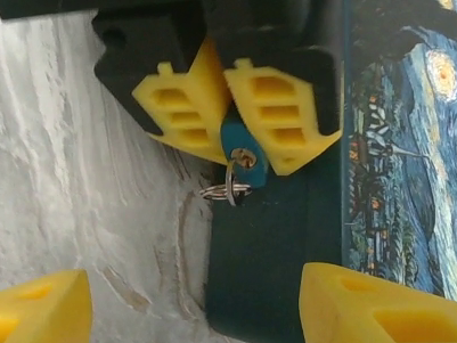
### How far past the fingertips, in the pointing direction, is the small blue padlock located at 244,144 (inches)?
~1.8 inches

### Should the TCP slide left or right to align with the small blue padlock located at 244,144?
right

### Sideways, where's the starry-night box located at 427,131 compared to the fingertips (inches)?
right: 3.4 inches

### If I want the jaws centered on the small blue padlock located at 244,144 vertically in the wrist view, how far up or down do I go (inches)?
up: 0.4 inches

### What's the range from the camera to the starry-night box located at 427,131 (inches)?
~6.5 inches

